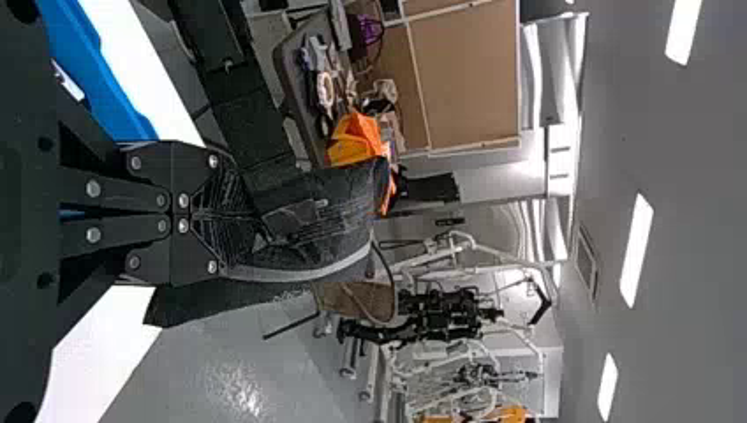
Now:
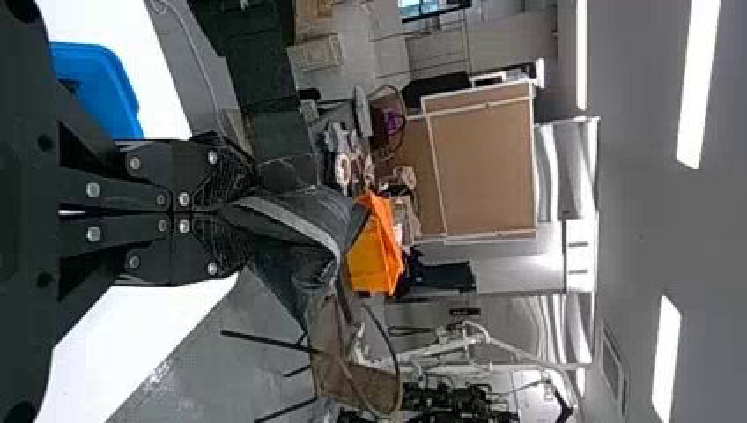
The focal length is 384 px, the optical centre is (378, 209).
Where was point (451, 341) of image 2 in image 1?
[439, 250]
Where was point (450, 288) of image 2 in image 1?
[434, 200]
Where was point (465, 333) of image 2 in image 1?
[452, 242]
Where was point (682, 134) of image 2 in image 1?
[674, 28]
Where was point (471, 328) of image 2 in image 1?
[457, 237]
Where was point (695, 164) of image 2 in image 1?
[684, 60]
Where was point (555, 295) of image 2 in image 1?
[535, 199]
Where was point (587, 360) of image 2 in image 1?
[563, 256]
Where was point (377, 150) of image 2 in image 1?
[355, 63]
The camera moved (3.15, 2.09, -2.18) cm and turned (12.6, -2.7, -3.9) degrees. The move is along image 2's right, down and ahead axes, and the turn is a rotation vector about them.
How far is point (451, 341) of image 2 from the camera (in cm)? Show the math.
Same point in image 1: (439, 250)
Lens distortion: small
Corrected for the turn = (439, 250) rotated by (-12.6, 2.7, 3.9) degrees = (455, 345)
Shift in x = 455 - 451 = 4 px, too small to triangulate
Depth by eye ≈ 359.5 cm
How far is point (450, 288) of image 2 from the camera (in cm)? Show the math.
Same point in image 1: (434, 200)
Lens distortion: small
Corrected for the turn = (434, 200) rotated by (-12.6, 2.7, 3.9) degrees = (452, 290)
Shift in x = 452 - 450 = 2 px, too small to triangulate
Depth by eye ≈ 529.3 cm
